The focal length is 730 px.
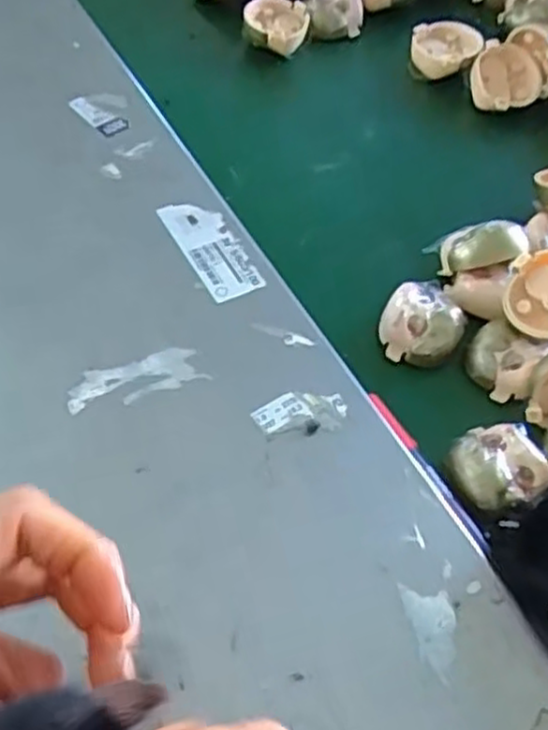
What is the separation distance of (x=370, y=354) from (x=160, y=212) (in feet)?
0.49

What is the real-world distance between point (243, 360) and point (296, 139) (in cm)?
20.3

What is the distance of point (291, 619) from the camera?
312 mm

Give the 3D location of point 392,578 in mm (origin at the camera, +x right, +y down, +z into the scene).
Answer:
(52, 95, 324)

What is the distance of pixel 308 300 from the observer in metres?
0.45

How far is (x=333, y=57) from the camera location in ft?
1.92

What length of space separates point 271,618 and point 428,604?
0.07 meters

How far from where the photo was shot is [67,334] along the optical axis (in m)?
0.39

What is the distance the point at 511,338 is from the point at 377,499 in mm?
133

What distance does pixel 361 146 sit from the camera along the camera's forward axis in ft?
1.73

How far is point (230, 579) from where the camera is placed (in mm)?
321

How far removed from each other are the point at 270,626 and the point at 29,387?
6.63 inches

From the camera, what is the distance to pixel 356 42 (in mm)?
596

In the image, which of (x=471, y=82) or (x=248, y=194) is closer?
(x=248, y=194)

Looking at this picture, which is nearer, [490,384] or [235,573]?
[235,573]

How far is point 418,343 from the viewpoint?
419 millimetres

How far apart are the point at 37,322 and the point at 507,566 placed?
0.879ft

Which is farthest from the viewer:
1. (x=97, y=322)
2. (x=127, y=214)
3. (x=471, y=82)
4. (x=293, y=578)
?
(x=471, y=82)

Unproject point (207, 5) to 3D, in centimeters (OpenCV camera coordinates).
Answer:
(-5.4, -28.4, 60.2)

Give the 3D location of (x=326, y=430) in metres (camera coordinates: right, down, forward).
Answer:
(0.026, 0.033, 0.365)

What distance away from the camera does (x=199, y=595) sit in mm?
315

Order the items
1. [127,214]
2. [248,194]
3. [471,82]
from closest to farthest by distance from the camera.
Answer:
[127,214] → [248,194] → [471,82]

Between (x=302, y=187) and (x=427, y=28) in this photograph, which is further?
(x=427, y=28)
